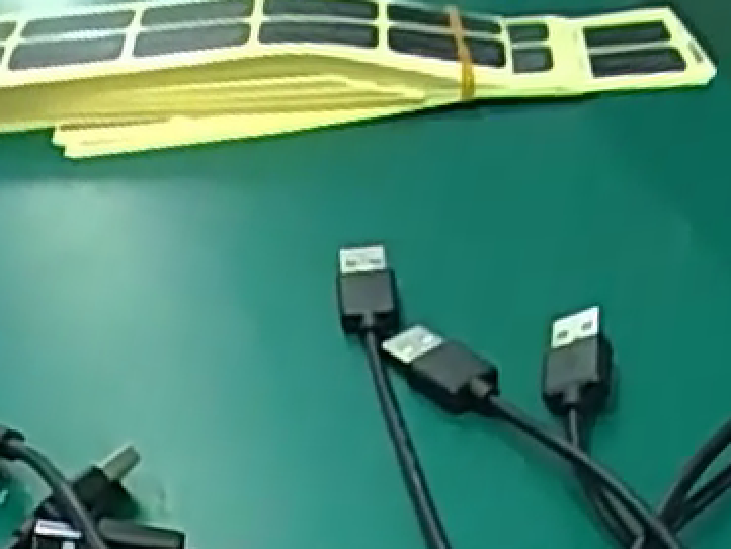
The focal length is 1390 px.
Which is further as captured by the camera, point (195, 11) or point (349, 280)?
point (195, 11)

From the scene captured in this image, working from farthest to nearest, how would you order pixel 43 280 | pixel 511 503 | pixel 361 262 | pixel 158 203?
pixel 43 280, pixel 158 203, pixel 361 262, pixel 511 503

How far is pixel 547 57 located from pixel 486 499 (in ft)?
0.601

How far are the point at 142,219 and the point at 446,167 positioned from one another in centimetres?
9.8

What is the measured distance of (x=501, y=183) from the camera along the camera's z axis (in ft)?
1.454

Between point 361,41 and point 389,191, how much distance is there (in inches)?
1.90

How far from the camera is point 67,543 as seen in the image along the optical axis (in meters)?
0.253

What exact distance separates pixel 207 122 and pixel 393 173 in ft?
0.200

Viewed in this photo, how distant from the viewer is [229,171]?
0.410 m

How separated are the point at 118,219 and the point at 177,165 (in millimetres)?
25

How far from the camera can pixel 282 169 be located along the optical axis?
0.408 meters

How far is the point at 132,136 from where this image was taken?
1.422 feet

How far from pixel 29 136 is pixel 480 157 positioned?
14.2 centimetres

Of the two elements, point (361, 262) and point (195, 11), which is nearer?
point (361, 262)

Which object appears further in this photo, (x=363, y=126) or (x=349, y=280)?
(x=363, y=126)

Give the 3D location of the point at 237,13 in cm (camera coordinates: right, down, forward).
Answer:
(-4.1, -8.3, 44.4)

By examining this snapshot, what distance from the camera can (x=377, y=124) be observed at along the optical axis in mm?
434

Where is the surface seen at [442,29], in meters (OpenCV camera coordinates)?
(0.024, -0.077, 0.443)

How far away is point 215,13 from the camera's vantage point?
1.461 feet

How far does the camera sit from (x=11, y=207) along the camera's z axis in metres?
0.425

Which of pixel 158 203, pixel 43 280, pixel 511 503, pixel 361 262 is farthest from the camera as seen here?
pixel 43 280

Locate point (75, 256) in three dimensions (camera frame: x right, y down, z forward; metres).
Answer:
(-0.090, -0.006, 0.429)

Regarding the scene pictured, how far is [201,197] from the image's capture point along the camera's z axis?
1.326ft
